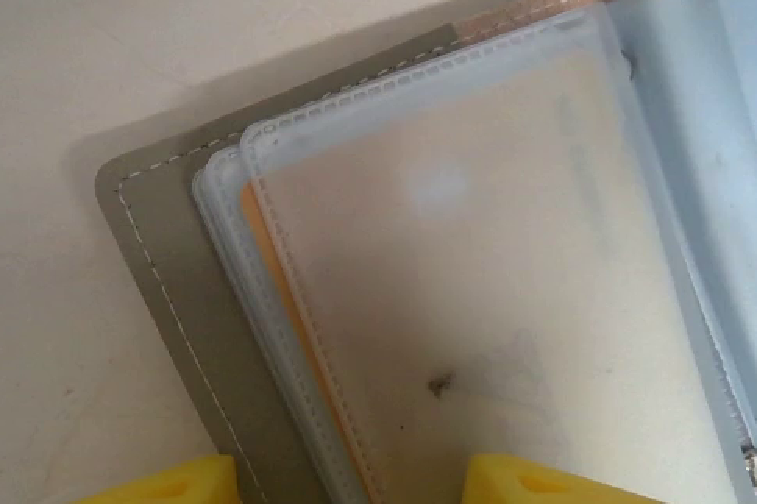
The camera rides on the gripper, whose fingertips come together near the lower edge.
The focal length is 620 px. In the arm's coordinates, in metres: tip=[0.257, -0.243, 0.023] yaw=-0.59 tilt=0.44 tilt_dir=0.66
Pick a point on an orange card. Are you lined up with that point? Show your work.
Orange card: pixel (273, 258)
Going straight down, the gripper lands at: (348, 469)
Offset right in the image ≈ -0.011 m
Offset up in the image ≈ 0.035 m
Image right, in the arm's axes = (cos(yaw), sin(yaw)) = (cos(-0.59), sin(-0.59)) = (0.831, -0.556)
Image up, in the arm's axes = (-sin(yaw), cos(yaw)) = (0.556, 0.831)
Move = offset right × image right + offset up × image up = -0.011 × (0.831, -0.556) + 0.035 × (0.556, 0.831) = (0.010, 0.035) m
Target = tip + move = (0.257, -0.243) + (0.010, 0.035) = (0.267, -0.208) m
Length of the move = √(0.010² + 0.035²) = 0.036 m
Lined up (within 0.02 m)? 0.036 ≥ 0.02, so no
